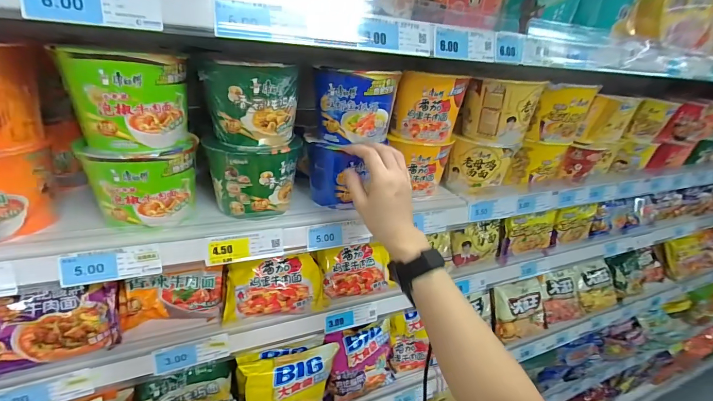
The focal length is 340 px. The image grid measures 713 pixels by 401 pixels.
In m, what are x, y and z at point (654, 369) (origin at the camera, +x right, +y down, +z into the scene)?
(1.288, 0.731, 1.470)

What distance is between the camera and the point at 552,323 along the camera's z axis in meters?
0.89

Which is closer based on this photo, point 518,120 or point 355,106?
point 355,106

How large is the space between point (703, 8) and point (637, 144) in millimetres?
301

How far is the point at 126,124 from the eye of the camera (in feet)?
1.20

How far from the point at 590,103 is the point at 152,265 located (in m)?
0.79

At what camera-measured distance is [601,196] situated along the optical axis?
2.583 feet

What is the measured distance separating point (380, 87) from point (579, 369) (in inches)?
46.88

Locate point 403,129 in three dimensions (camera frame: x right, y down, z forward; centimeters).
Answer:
(7.7, -11.6, 55.9)

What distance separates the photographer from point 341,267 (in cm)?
58.8

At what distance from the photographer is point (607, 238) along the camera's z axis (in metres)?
0.93

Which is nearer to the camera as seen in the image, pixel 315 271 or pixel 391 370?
pixel 315 271

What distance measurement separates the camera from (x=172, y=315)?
517mm

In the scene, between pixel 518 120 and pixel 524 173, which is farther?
pixel 524 173

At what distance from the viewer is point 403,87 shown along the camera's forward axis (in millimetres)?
531

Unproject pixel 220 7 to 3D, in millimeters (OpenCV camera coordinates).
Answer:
(-132, -187, 330)

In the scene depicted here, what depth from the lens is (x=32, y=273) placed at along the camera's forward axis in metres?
0.37

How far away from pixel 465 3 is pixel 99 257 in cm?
57.0

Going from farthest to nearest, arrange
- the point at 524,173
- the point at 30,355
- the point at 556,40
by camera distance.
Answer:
the point at 524,173
the point at 556,40
the point at 30,355

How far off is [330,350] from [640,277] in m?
1.08

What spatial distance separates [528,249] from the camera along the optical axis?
0.78 metres

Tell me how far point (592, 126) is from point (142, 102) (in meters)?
0.82

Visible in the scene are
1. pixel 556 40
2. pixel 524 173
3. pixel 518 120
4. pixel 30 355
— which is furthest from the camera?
pixel 524 173
